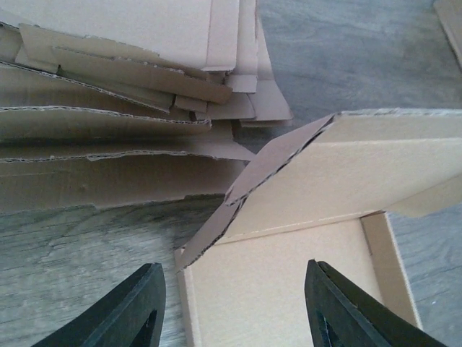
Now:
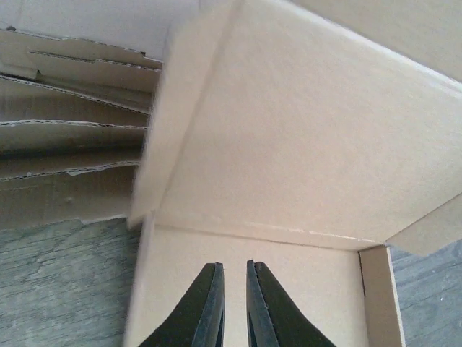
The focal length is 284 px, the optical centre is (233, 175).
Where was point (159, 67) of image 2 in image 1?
[174, 67]
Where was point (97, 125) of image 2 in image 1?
[118, 114]
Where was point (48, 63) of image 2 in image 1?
[70, 59]
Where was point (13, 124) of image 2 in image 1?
[42, 109]
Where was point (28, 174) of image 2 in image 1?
[51, 157]
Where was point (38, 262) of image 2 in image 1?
[50, 245]
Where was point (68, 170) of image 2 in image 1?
[88, 156]
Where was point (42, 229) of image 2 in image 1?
[55, 215]
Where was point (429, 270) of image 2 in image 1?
[424, 275]
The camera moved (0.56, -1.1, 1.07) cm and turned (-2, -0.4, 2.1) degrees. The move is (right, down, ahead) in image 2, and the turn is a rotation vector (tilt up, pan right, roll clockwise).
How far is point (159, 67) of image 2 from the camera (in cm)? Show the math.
Same point in image 1: (174, 67)
Lens distortion: small
Without the rotation = (174, 67) rotated by (2, 0.4, -2.1) degrees = (171, 58)
Parallax in x = 171 - 159 = 12 px
Pixels from centre = 171 - 233 = -62 px
Depth = (focal length * move right - pixels from centre * move ahead) / parallax = (284 * 0.56 - (-62) * 1.07) / 12 = (159.04 - (-66.34)) / 12 = 225.38 / 12 = 18.8 cm
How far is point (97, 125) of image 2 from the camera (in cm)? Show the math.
Same point in image 1: (118, 114)
Lens distortion: small
Without the rotation = (118, 114) rotated by (2, 0.4, -2.1) degrees = (117, 108)
Parallax in x = 117 - 97 = 20 px
Pixels from centre = 117 - 233 = -116 px
Depth = (focal length * move right - pixels from centre * move ahead) / parallax = (284 * 0.56 - (-116) * 1.07) / 20 = (159.04 - (-124.12)) / 20 = 283.16 / 20 = 14.2 cm
